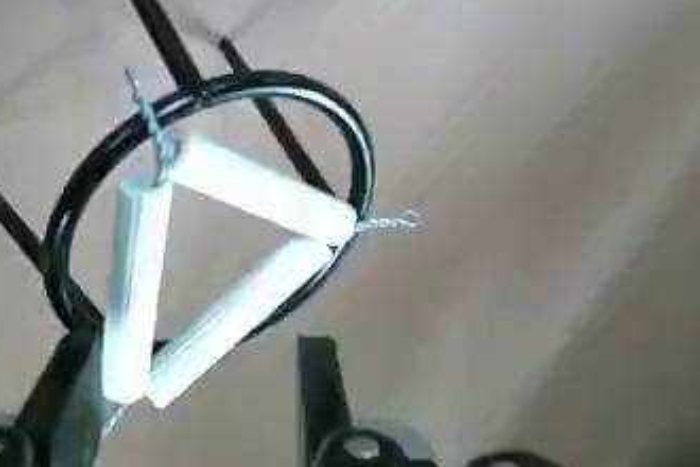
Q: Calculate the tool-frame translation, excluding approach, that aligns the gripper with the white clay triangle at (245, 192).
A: right 0.3 inches; up 1.2 inches
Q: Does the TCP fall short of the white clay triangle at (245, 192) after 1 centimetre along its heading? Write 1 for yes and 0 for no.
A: 1
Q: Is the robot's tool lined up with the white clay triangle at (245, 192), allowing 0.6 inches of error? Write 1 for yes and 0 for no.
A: 0
